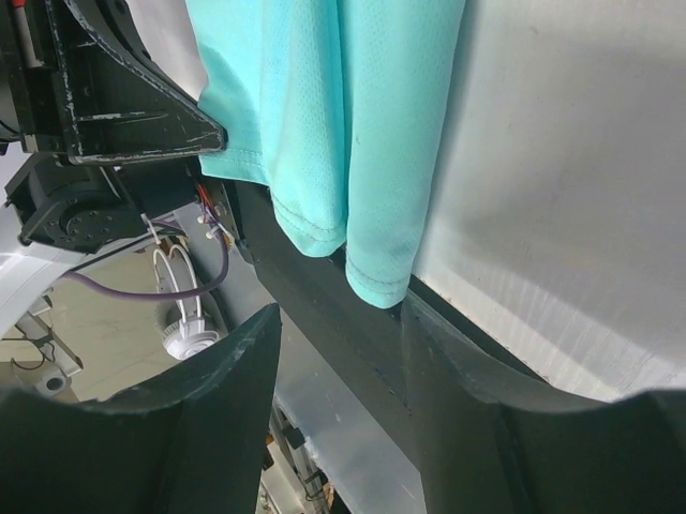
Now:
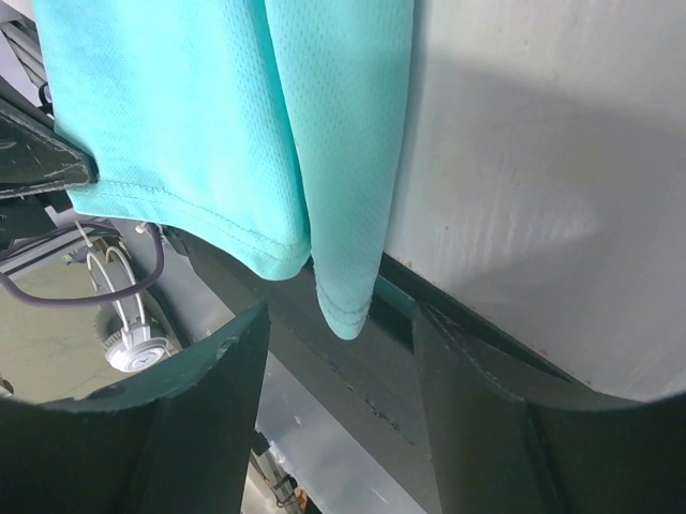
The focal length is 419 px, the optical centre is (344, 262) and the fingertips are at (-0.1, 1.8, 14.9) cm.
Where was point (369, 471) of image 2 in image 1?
[402, 469]
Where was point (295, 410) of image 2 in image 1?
[336, 408]
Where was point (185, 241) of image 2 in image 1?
[254, 252]
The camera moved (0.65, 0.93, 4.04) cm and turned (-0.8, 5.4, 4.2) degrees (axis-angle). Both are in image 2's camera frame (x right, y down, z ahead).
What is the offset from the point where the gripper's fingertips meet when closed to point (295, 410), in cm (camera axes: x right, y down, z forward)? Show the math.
Match in image 1: (336, 408)
Lens distortion: small
With the camera's turn undone = (336, 408) rotated by (0.8, -5.4, -4.2) degrees = (307, 404)
Disparity in x = 307 - 295 = 12 px
Pixels from centre = 307 - 344 = -37 px
Depth = (focal length * move right - pixels from centre * move ahead) / disparity = (419 * 0.65 - (-37) * 4.04) / 12 = (272.35 - (-149.48)) / 12 = 421.83 / 12 = 35.2 cm
Right of the camera = (x - centre x) * depth / focal length = (295 - 344) * 35.2 / 419 = -4.1 cm
Down from the camera = (y - centre y) * depth / focal length = (410 - 262) * 35.2 / 419 = 12.4 cm
From the fingertips = (right, down, depth) - fingertips = (-4.1, 12.4, 35.2) - (-0.1, 1.8, 14.9) = (-4.0, 10.6, 20.3) cm
If I closed now, would that point be between the fingertips? no
